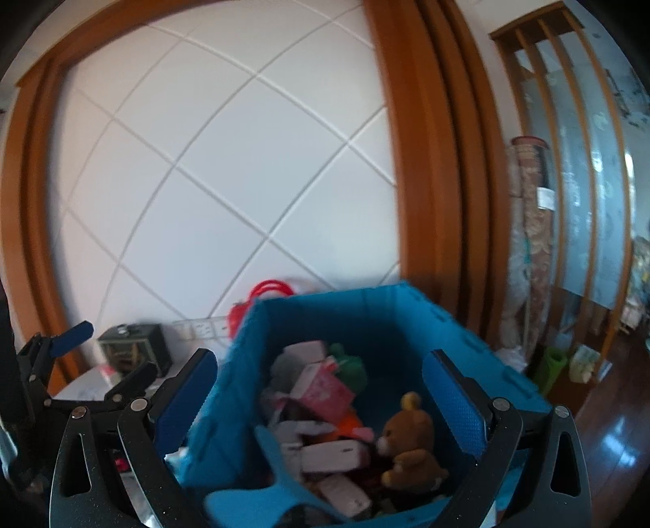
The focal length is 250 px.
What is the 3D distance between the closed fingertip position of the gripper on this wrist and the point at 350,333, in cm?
55.2

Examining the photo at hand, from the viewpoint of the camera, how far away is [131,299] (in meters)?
0.76

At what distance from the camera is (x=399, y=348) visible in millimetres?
624

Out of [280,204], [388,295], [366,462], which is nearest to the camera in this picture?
[366,462]

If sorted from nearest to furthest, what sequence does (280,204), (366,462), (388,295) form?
(366,462), (388,295), (280,204)

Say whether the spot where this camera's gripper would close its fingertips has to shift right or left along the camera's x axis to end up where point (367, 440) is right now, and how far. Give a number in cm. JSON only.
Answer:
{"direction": "right", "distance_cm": 9.1}

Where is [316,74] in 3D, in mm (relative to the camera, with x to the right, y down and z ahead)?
(-13, -702, 670)

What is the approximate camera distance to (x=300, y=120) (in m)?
0.71

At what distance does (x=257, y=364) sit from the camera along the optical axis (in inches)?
18.75

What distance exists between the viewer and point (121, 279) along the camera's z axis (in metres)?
0.73

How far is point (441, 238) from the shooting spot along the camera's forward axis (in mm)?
748

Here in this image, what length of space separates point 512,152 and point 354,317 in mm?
984

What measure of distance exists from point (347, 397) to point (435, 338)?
21.7cm

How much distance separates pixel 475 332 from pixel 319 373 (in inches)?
29.13

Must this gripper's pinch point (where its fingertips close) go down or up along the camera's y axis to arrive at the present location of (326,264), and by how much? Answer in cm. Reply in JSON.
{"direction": "up", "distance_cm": 7.4}

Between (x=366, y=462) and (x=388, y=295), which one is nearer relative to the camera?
(x=366, y=462)

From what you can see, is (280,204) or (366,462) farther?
(280,204)

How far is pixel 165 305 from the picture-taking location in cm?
78.8

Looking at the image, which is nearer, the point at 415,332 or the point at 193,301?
the point at 415,332

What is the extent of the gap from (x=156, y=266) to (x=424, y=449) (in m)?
0.93

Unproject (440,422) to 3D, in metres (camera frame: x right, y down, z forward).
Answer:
(0.229, 0.280, 0.378)

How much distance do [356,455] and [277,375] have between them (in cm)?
26.6

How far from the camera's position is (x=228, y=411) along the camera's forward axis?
287 millimetres

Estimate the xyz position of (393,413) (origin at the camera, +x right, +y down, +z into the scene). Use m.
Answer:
(0.178, 0.338, 0.528)

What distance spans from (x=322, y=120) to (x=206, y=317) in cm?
79.3

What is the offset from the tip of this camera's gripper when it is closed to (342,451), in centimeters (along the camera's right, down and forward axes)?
(3.1, 22.2, 17.1)

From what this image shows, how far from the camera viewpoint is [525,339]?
2.789ft
